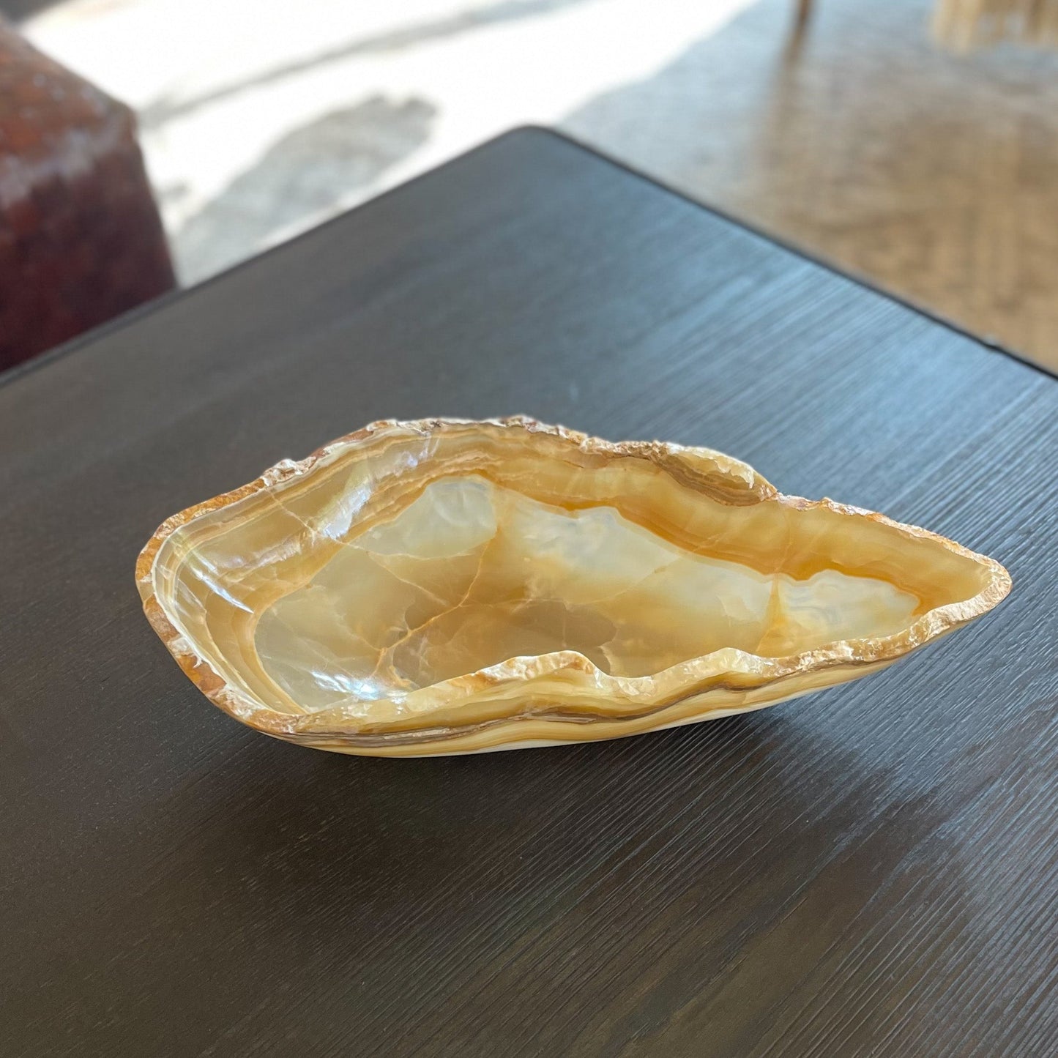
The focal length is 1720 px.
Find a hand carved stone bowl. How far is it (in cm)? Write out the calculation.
Location: (530, 589)
Edges: (143, 596), (1006, 583)
Size in the image = sqrt((1006 - 143)**2 + (596 - 583)**2) = 863 px
Real size ~ 39.0 cm
Distance from the camera = focal length * real size / size in the image = 1720 * 39.0 / 863 = 77.7 cm
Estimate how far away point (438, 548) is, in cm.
81.1
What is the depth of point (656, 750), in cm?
77.3
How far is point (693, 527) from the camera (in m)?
0.787
